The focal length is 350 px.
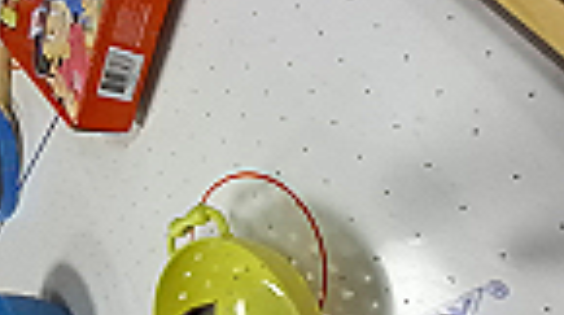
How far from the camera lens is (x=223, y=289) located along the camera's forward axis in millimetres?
235

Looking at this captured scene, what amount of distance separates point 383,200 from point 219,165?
0.127 metres

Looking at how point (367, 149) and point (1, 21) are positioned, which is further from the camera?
point (1, 21)

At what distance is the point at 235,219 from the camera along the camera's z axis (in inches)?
10.00

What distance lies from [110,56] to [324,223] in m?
0.207

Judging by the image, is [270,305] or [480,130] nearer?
[480,130]

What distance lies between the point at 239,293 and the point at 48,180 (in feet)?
1.176

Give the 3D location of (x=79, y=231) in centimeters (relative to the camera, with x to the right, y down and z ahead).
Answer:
(-23.4, 8.6, 39.7)

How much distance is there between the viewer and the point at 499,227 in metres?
0.158

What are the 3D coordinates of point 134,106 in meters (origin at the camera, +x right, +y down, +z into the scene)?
(-0.129, -0.044, 0.303)

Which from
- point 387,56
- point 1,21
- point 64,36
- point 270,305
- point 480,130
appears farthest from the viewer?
point 1,21

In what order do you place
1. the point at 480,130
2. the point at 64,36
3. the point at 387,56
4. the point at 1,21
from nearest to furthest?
the point at 480,130 → the point at 387,56 → the point at 64,36 → the point at 1,21

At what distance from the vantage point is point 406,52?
18.5 centimetres

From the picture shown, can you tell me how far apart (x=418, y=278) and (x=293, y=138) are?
10.7 cm

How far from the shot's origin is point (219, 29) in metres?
0.268

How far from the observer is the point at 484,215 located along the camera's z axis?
16.2 centimetres

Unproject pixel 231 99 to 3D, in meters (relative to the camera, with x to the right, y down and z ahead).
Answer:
(-0.037, -0.043, 0.259)

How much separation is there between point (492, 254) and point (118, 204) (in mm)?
321

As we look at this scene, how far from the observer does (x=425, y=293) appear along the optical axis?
0.176m

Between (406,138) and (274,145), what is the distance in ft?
0.282

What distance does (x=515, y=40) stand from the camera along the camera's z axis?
15.7cm

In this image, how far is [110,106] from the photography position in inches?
11.42

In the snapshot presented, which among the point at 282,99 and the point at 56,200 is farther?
the point at 56,200
